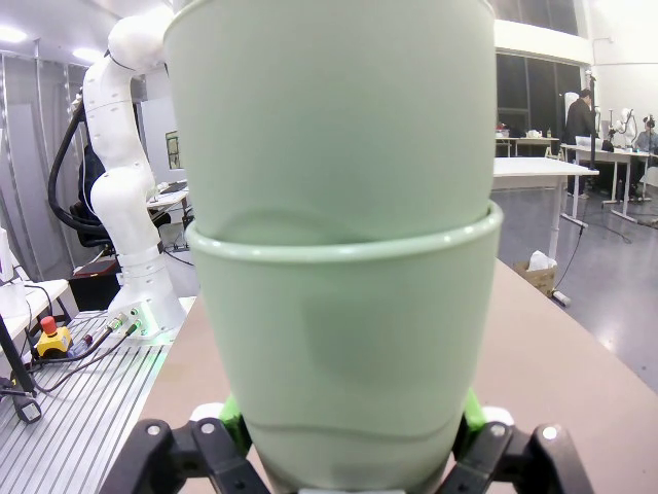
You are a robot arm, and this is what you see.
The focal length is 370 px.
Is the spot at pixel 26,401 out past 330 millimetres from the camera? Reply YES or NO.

YES

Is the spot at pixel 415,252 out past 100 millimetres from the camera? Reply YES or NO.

NO

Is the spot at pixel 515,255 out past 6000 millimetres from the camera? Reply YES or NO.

NO

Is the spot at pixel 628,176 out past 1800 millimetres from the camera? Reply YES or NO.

YES

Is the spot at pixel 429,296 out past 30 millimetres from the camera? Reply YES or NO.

YES

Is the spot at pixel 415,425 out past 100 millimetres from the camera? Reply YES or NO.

NO

